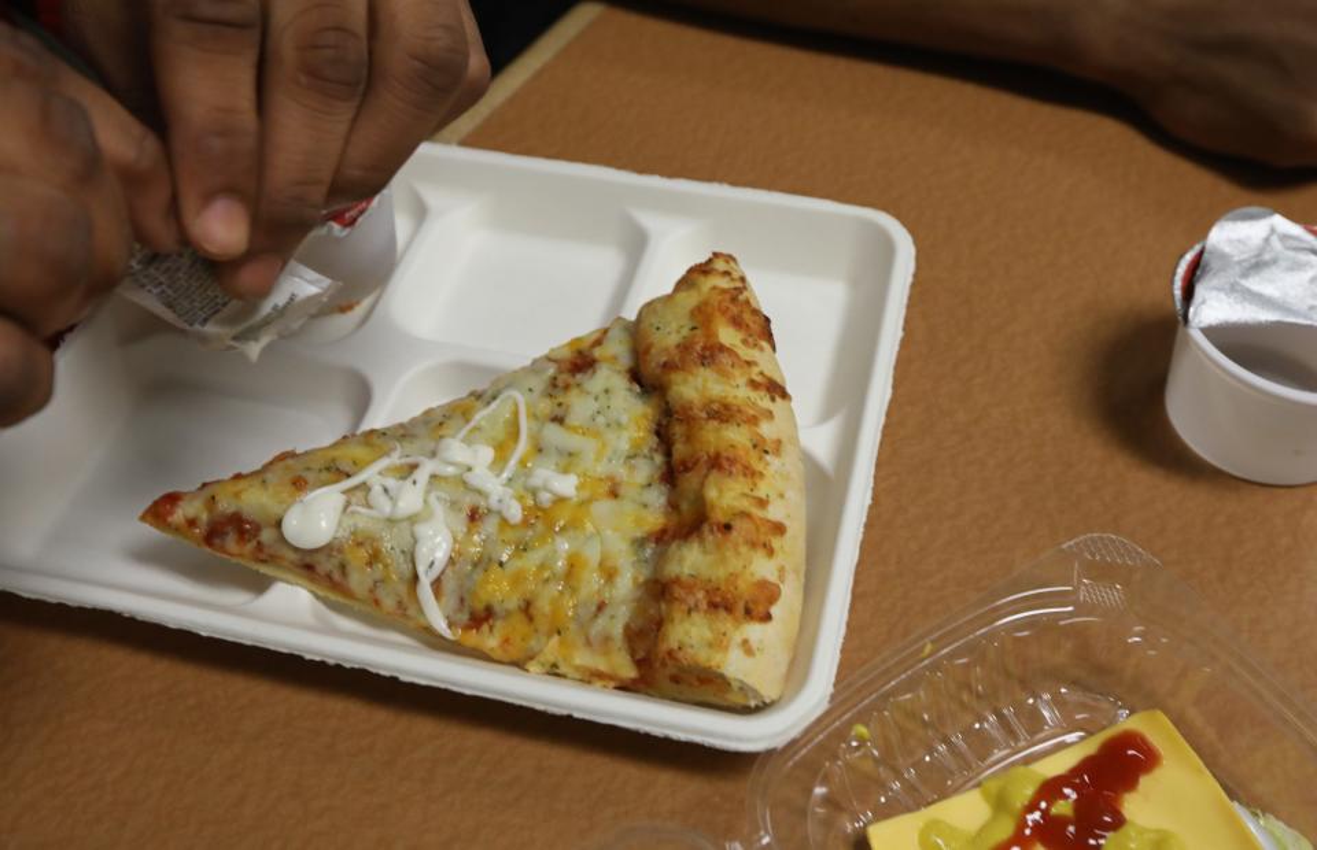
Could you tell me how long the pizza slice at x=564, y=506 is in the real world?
6.8 in
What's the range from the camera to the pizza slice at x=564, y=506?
19.7 in
